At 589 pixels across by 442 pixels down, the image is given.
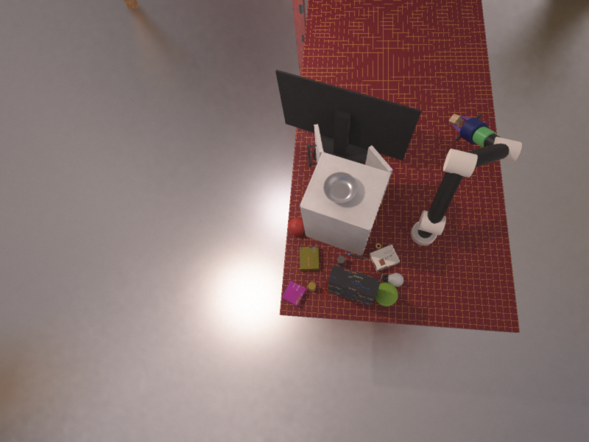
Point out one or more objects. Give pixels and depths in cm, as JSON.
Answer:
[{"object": "box", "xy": [353, 285], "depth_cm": 119.7}, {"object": "bowl", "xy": [340, 187], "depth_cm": 120.1}]

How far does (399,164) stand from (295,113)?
0.482 m

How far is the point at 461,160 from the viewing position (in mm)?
1105

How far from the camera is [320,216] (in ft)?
3.944

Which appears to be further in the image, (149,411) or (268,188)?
(268,188)

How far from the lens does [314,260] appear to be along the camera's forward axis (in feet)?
4.690

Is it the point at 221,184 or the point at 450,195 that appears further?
the point at 221,184

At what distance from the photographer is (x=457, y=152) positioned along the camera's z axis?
43.88 inches

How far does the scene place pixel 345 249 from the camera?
4.745 ft

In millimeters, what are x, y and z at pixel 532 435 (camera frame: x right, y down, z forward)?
(1226, 1105, 1916)

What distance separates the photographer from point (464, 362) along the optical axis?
2058 mm

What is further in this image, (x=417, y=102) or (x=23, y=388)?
(x=23, y=388)

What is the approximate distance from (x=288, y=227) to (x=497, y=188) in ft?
2.783

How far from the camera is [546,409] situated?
76.78 inches

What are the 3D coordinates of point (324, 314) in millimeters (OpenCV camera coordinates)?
(111, 346, 1385)

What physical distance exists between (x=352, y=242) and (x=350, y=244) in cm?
2.4

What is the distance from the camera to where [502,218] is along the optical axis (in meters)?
1.447

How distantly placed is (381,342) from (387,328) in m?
0.092
